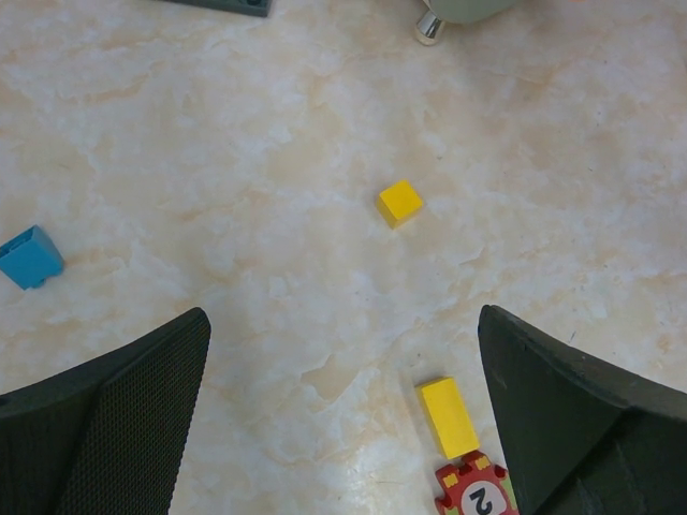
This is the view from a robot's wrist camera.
Is the spot at pixel (195, 349) more in the foreground than the tabletop at (203, 129)? Yes or no?
=> yes
Checking: how far is the spot at pixel (223, 234) from the tabletop at (203, 129), in cm?
=> approximately 9.6 centimetres
I'd like the distance from the camera to the spot at pixel (680, 321). Use cm.
=> approximately 36.3 centimetres
The spot at pixel (195, 349) and the spot at pixel (248, 422): distance, in cm?
=> approximately 22.3 centimetres
Please tell me the depth of the spot at pixel (637, 178) as seen from the camera. Use cm.
=> approximately 39.3 centimetres
Seen from the camera, which is farther off, the spot at pixel (248, 422) or the spot at pixel (506, 152)?
=> the spot at pixel (506, 152)
Report the depth value at the spot at pixel (378, 250). Use cm.
=> approximately 37.0 centimetres
The spot at pixel (637, 178) to the spot at pixel (378, 250), how far, in cm?
=> approximately 23.3 centimetres
